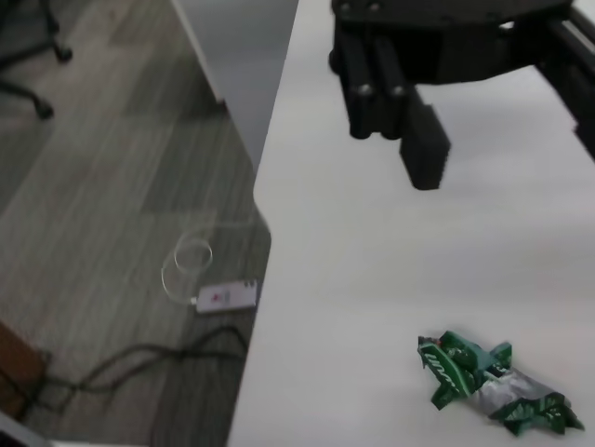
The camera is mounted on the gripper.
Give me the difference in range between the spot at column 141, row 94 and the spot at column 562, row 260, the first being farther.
173.2 cm
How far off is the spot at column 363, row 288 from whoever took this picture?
35.4 cm
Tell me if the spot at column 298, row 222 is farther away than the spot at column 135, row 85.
no
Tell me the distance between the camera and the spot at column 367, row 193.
40.7 cm
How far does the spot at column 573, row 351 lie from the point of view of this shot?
29.8 cm
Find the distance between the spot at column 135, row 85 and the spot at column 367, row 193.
191.0 cm
